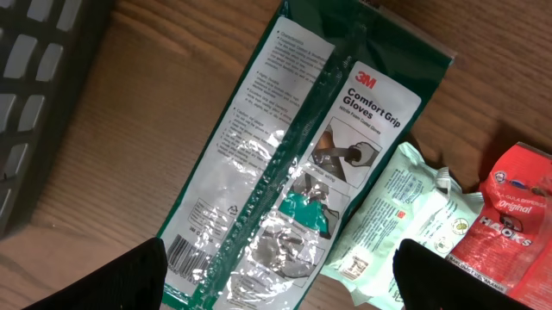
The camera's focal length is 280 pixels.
the green glove packet at x=293, y=172 depth from viewpoint (inches): 9
depth margin pixel x=81, y=132 over pixel x=34, y=91 (inches): 2
pixel x=246, y=166 range from camera (inches): 9
camera range to pixel x=511, y=181 (inches): 8
pixel x=106, y=105 depth (inches): 9
pixel x=84, y=169 observed depth (inches): 10
distance camera to pixel x=454, y=211 (inches): 8
line length the green glove packet at x=293, y=172 to pixel x=106, y=105 (inches): 7
